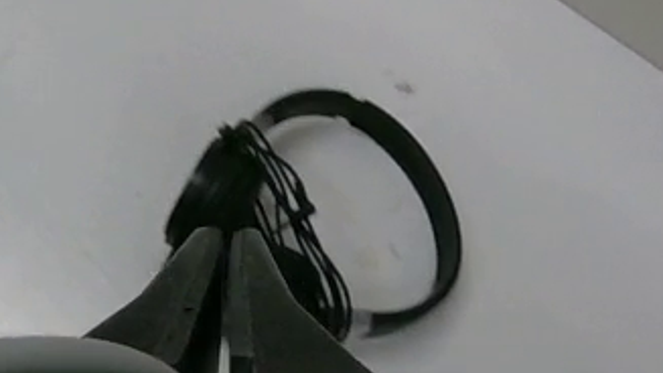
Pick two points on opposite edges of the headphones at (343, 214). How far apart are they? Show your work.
Real span ≈ 15.8 cm
Opposite edges: (211, 142), (456, 277)
Apparent span = sqrt((456 - 211)^2 + (277 - 142)^2) = 280 px
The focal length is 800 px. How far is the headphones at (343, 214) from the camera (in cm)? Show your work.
Depth = focal length * real span / apparent span = 800 * 15.8 / 280 = 45.1 cm
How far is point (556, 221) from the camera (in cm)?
49.9
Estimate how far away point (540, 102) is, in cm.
54.2
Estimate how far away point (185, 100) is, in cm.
51.7
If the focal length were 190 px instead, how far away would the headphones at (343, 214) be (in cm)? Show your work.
Depth = focal length * real span / apparent span = 190 * 15.8 / 280 = 10.7 cm
